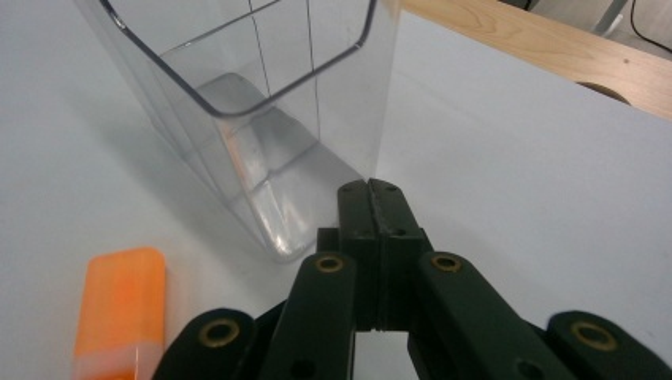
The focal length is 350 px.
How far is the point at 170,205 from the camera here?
165 millimetres

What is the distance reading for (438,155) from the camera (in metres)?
0.179

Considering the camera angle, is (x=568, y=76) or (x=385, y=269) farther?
(x=568, y=76)

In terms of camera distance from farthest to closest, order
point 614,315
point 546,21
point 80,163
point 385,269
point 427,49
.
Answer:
1. point 546,21
2. point 427,49
3. point 80,163
4. point 614,315
5. point 385,269

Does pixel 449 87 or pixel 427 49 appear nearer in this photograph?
pixel 449 87

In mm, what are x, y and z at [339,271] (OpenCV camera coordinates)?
(1, 17, 69)

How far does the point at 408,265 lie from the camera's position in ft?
0.256

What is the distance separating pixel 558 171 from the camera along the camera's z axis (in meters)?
0.172

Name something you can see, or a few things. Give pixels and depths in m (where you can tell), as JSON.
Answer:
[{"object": "clear plastic organizer box", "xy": [262, 102]}, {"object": "orange highlighter", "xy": [119, 309], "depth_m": 0.120}]

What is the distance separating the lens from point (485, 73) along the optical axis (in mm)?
216

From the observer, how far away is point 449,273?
69 mm

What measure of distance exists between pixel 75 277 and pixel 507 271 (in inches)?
7.20

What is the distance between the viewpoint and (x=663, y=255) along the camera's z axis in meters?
0.147

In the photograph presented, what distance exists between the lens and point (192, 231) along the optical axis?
157mm

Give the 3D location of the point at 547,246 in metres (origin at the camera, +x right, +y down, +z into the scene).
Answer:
(0.093, 0.025, 0.150)

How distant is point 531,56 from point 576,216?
15.4 cm

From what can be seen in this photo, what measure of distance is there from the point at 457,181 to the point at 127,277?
14.8 cm

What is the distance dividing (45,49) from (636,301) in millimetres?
367
